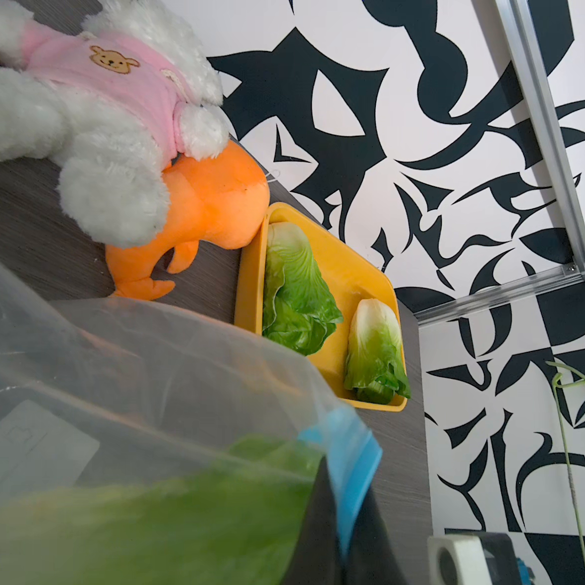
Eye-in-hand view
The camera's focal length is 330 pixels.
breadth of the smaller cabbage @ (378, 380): 4 inches
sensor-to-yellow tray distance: 25 inches
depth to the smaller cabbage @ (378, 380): 20 inches
